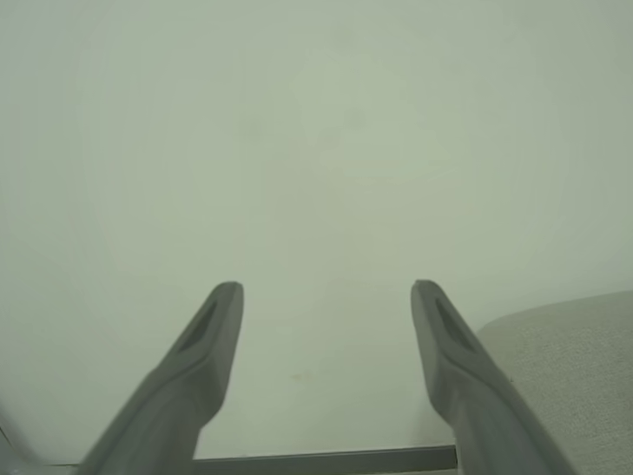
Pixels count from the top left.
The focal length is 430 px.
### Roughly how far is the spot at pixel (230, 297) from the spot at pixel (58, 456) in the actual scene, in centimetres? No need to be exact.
That's roughly 102 centimetres.

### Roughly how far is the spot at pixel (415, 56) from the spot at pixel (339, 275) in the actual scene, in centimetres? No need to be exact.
That's roughly 30 centimetres.

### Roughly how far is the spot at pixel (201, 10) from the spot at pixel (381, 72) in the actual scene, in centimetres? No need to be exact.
That's roughly 23 centimetres.

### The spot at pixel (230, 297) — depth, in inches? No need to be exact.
I'd say 4 inches.

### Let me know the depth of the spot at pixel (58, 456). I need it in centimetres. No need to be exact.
That's 86 centimetres.

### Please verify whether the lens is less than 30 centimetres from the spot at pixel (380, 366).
no

